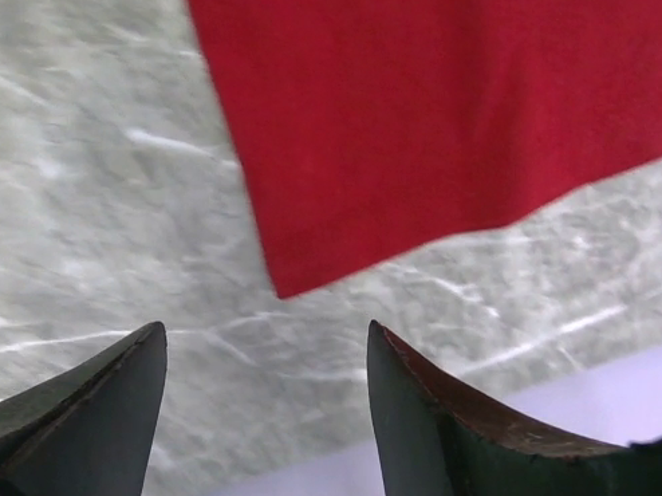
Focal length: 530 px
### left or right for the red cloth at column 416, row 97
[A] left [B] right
[B]

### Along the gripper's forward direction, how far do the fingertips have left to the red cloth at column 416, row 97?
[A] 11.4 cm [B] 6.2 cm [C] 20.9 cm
[B]

